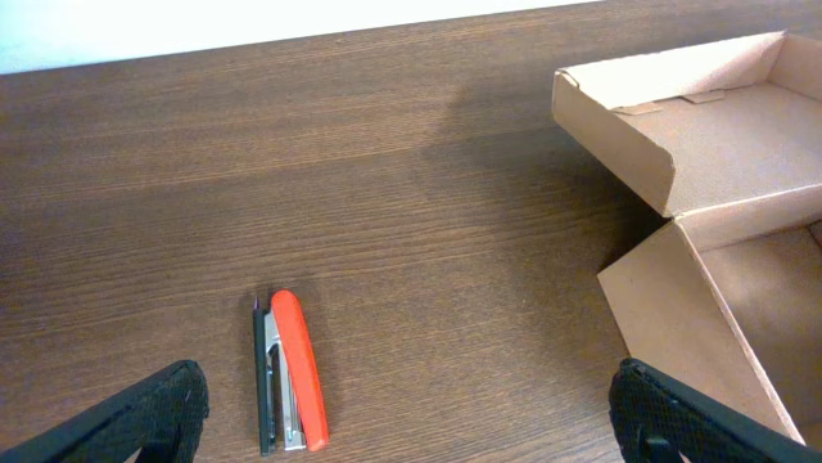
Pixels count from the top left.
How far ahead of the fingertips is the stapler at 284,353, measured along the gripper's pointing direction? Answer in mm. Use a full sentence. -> The forward distance from the fingertips along the tool axis to the stapler at 284,353 is 141mm.
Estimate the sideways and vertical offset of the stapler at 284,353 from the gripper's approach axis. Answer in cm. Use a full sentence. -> The alignment correction needed for the stapler at 284,353 in gripper coordinates is 8.4cm left and 12.1cm down.
